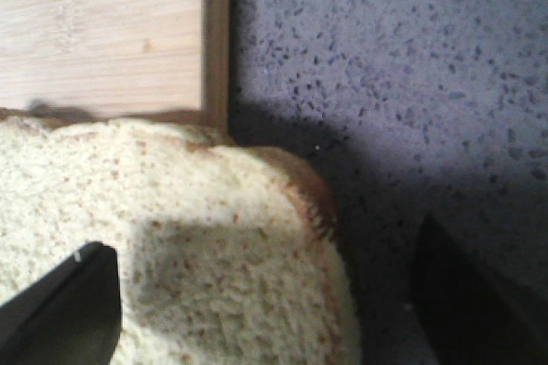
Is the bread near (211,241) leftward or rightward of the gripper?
The bread near (211,241)? left.
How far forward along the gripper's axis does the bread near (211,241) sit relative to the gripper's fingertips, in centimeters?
Roughly 0.7 cm ahead of the tips.
